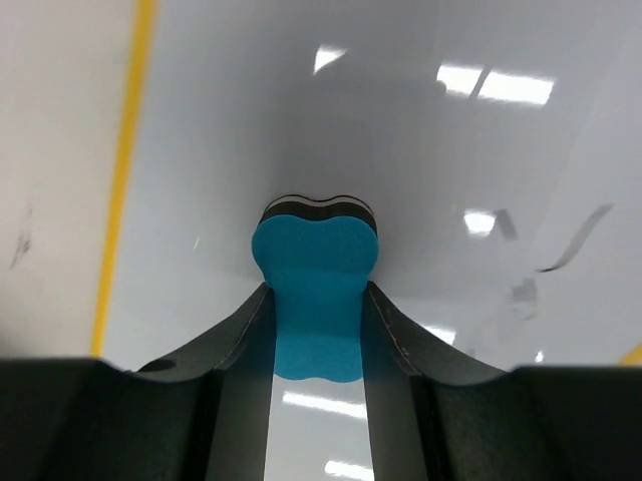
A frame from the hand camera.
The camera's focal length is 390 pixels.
Operator: how far away is the blue eraser at pixel <313, 286> from the camera in this shot
A: 0.194 meters
B: 0.129 meters
C: 0.439 meters
D: 0.292 meters
Robot: B
Operator: Guess how far the whiteboard at pixel <401, 130> is from the lens.
A: 0.126 meters
B: 0.234 meters
Robot: A
Operator: Is the gap between the camera and the spot at pixel <454, 198> smaller than 0.07 meters?
A: No
B: Yes
Robot: A
Operator: Which is farther away in this picture, the spot at pixel <90, 291> or the spot at pixel <381, 428>?
A: the spot at pixel <381, 428>
B: the spot at pixel <90, 291>
Robot: B
Operator: Which sits further from the lens, the spot at pixel <362, 345> or the spot at pixel <398, 442>?
A: the spot at pixel <398, 442>
B: the spot at pixel <362, 345>
Robot: B
